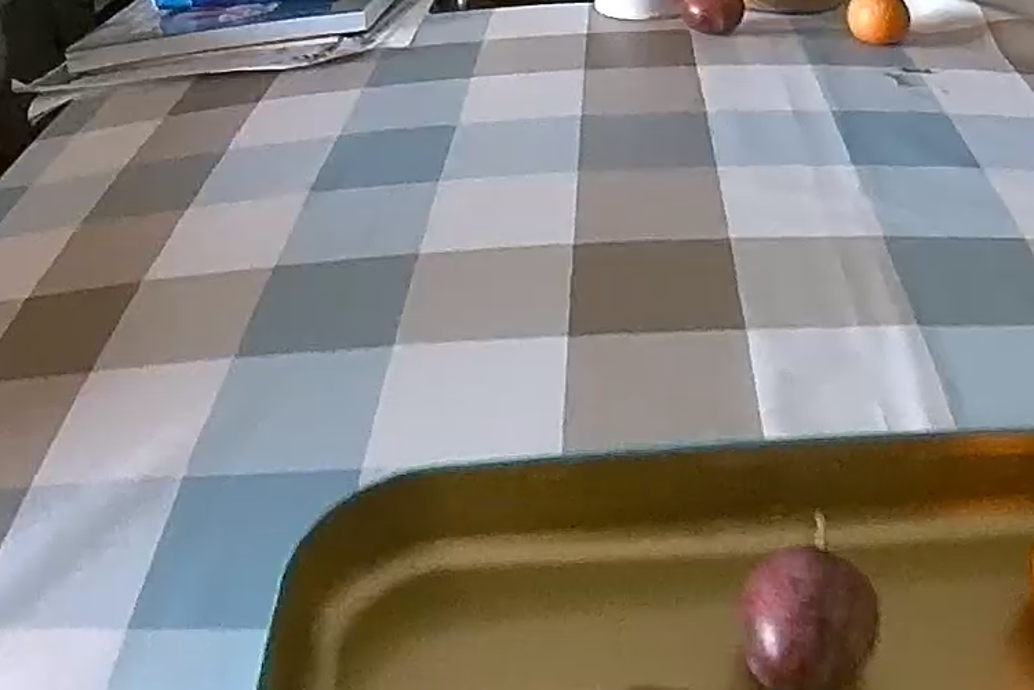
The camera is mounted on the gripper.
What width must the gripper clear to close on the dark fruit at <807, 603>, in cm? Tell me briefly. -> Just about 3.6 cm.
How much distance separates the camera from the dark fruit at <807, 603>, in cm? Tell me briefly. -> Approximately 23.4 cm.
